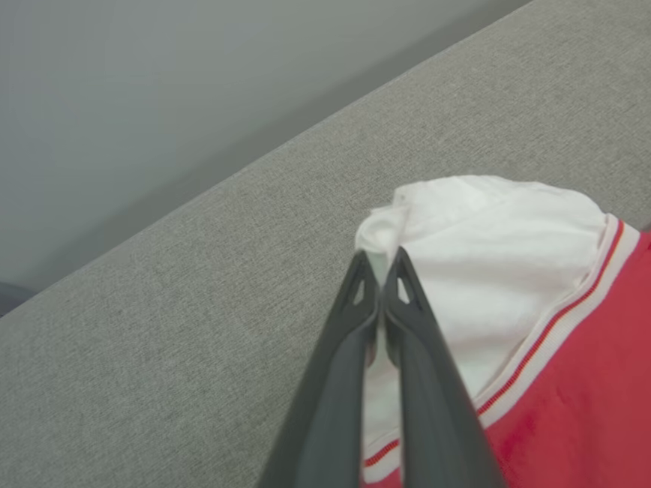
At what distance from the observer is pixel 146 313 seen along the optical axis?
21.0 cm

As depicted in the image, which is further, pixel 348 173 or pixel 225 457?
pixel 348 173

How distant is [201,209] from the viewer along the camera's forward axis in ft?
0.785

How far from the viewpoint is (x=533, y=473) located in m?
0.144

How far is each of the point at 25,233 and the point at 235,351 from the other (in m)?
0.434

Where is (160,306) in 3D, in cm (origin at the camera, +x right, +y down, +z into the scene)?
(-8.9, 3.4, 21.0)

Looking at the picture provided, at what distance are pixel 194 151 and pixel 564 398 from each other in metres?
0.449

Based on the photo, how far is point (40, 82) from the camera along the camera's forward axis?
1.101 ft

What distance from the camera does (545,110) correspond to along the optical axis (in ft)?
0.730

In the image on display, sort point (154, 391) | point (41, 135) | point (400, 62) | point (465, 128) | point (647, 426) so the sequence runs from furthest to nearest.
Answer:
point (400, 62) → point (41, 135) → point (465, 128) → point (154, 391) → point (647, 426)

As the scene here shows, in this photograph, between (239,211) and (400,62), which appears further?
(400,62)

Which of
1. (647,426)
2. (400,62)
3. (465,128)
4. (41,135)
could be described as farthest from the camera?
(400,62)

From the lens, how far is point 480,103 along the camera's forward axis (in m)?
0.236

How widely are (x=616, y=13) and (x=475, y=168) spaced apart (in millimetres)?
212

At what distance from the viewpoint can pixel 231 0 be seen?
33.1 centimetres

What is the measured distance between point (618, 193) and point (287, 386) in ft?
0.682

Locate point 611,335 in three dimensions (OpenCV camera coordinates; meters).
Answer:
(0.135, 0.044, 0.158)

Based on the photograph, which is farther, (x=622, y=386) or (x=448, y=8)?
(x=448, y=8)

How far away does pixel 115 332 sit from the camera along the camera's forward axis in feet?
0.684

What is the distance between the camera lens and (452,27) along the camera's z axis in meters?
0.429

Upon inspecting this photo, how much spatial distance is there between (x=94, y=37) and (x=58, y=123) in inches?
4.04

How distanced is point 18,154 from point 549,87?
0.489 meters

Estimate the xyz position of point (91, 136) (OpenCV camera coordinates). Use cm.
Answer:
(-24.4, -11.3, 40.2)
